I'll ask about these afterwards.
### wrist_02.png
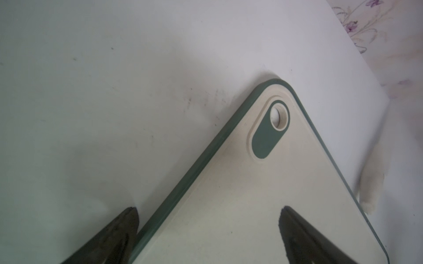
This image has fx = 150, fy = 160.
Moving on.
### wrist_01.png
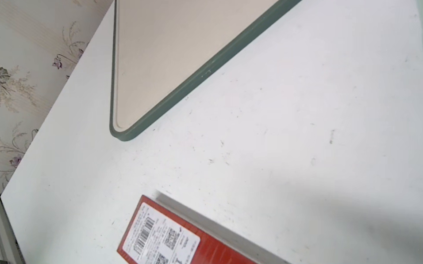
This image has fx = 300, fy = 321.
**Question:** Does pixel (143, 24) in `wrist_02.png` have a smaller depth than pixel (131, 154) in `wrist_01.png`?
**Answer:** Yep

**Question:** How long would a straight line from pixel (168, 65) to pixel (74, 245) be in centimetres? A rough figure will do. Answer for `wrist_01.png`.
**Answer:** 20

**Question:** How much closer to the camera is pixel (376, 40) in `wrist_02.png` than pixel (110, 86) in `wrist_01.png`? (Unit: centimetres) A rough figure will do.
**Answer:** 15

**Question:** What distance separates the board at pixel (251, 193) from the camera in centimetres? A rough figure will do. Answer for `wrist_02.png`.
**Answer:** 13

